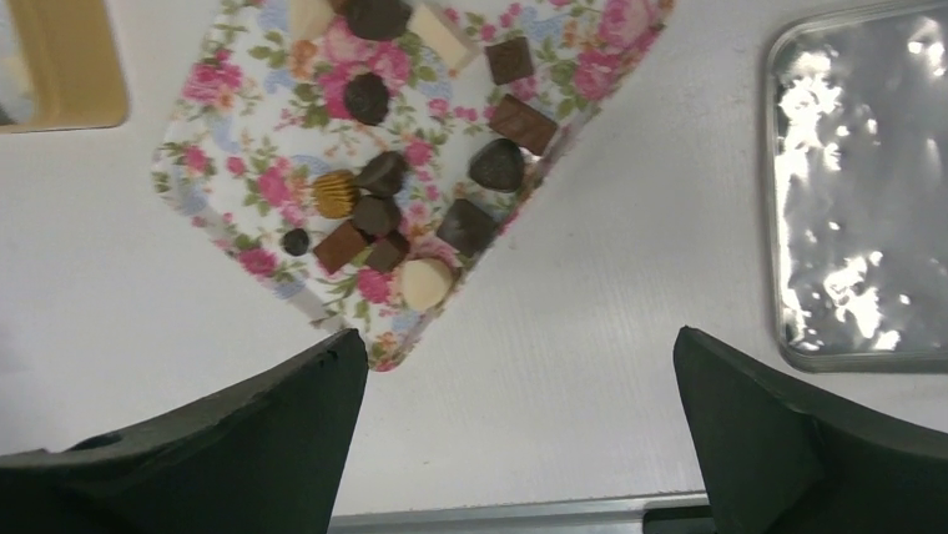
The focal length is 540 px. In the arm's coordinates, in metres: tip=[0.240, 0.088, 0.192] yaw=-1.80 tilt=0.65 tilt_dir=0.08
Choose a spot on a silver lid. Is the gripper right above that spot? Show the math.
Silver lid: pixel (913, 182)
Spot straight below the gripper: (593, 224)
Offset right in the picture ≈ 0.163 m
Offset up in the picture ≈ 0.028 m
Picture right, in the arm's axes = (cos(yaw), sin(yaw)) = (cos(-1.80), sin(-1.80)) = (-0.227, -0.974)
Picture up, in the arm's axes = (-sin(yaw), cos(yaw)) = (0.974, -0.227)
Move = offset right × picture right + offset up × picture up = 0.163 × (-0.227, -0.974) + 0.028 × (0.974, -0.227) = (-0.010, -0.165) m
Target = tip + move = (0.240, 0.088) + (-0.010, -0.165) = (0.230, -0.077) m
Length of the move = √((-0.010)² + (-0.165)²) = 0.165 m
Lined up (within 0.02 m)? 0.165 ≥ 0.02, so no
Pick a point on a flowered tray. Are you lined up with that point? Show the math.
Flowered tray: pixel (233, 76)
Spot straight below the gripper: (593, 224)
Offset right in the picture ≈ -0.227 m
Offset up in the picture ≈ 0.089 m
Picture right, in the arm's axes = (cos(yaw), sin(yaw)) = (cos(-1.80), sin(-1.80)) = (-0.227, -0.974)
Picture up, in the arm's axes = (-sin(yaw), cos(yaw)) = (0.974, -0.227)
Move = offset right × picture right + offset up × picture up = -0.227 × (-0.227, -0.974) + 0.089 × (0.974, -0.227) = (0.138, 0.201) m
Target = tip + move = (0.240, 0.088) + (0.138, 0.201) = (0.378, 0.289) m
Length of the move = √(0.138² + 0.201²) = 0.244 m
Lined up (within 0.02 m)? 0.244 ≥ 0.02, so no
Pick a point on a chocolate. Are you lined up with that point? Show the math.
Chocolate: pixel (498, 162)
Spot straight below the gripper: (593, 224)
Offset right in the picture ≈ -0.052 m
Offset up in the picture ≈ 0.036 m
Picture right, in the arm's axes = (cos(yaw), sin(yaw)) = (cos(-1.80), sin(-1.80)) = (-0.227, -0.974)
Picture up, in the arm's axes = (-sin(yaw), cos(yaw)) = (0.974, -0.227)
Move = offset right × picture right + offset up × picture up = -0.052 × (-0.227, -0.974) + 0.036 × (0.974, -0.227) = (0.047, 0.042) m
Target = tip + move = (0.240, 0.088) + (0.047, 0.042) = (0.287, 0.130) m
Length of the move = √(0.047² + 0.042²) = 0.063 m
Lined up (within 0.02 m)? 0.063 ≥ 0.02, so no
